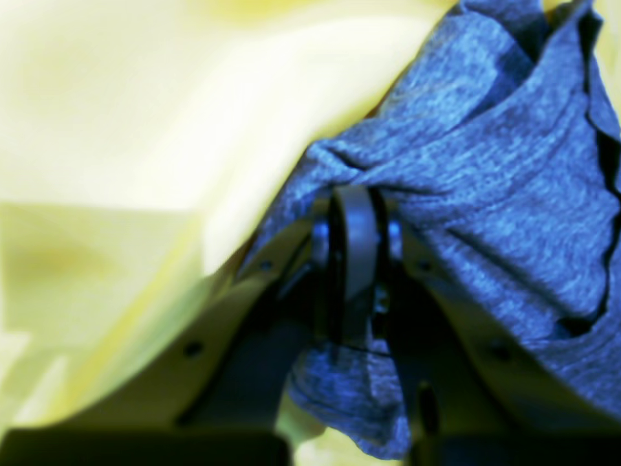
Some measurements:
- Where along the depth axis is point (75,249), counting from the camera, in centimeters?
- ~10.5 cm
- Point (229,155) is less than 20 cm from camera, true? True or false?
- true
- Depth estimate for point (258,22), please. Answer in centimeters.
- ~11.4 cm
